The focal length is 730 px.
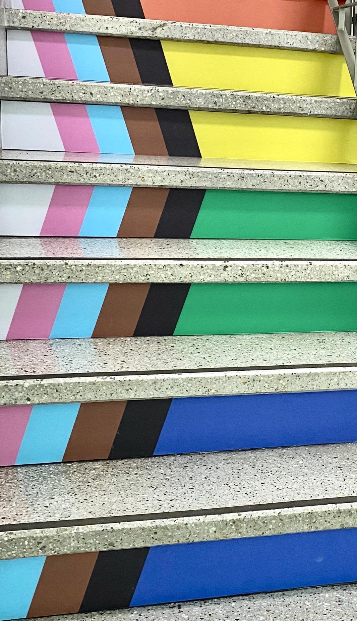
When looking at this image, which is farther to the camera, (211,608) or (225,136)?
(225,136)

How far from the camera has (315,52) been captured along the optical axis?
217 cm

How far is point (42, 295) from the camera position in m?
1.59

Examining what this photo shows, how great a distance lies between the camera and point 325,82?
2.20 m

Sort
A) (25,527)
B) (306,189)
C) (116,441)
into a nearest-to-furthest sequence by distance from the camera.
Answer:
(25,527)
(116,441)
(306,189)

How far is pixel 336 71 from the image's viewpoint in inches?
86.3

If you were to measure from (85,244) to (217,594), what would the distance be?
0.84m

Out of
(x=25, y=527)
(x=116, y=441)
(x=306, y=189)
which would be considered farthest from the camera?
(x=306, y=189)

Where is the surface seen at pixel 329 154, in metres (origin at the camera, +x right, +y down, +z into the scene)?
(0.44, -0.45, 2.11)

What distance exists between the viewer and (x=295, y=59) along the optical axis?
7.10 ft

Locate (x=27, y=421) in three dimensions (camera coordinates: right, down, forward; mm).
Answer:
(-288, 212, 1400)

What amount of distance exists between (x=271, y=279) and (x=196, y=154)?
0.55 metres

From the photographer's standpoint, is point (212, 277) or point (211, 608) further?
point (212, 277)

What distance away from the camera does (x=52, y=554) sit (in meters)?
1.22

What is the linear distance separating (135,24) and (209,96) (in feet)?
0.95

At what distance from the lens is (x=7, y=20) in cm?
195

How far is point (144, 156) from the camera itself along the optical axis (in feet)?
6.51

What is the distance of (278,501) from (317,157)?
1143mm

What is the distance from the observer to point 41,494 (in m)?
1.32

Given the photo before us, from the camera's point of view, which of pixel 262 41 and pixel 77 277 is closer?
pixel 77 277

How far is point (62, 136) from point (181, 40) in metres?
0.45

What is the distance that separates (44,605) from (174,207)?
0.97 m

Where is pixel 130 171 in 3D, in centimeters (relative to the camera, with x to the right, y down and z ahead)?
(-11, -33, 175)
